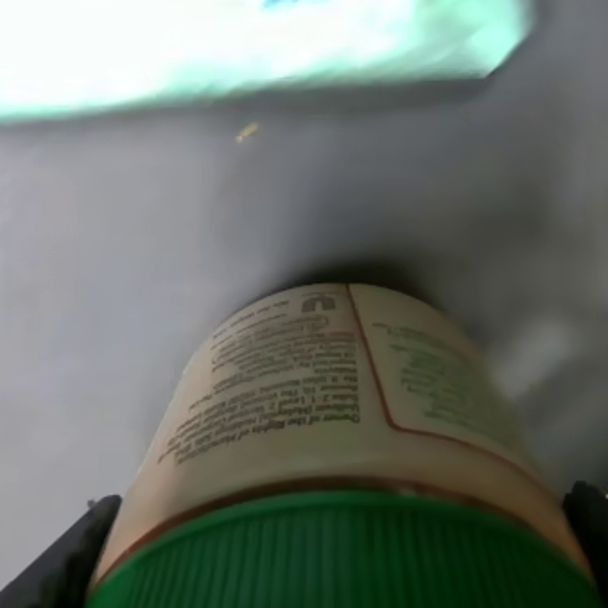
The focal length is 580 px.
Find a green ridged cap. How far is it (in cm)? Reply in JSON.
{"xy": [330, 564], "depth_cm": 5.6}
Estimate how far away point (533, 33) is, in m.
0.102
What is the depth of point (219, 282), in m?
0.113
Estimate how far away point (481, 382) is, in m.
0.104
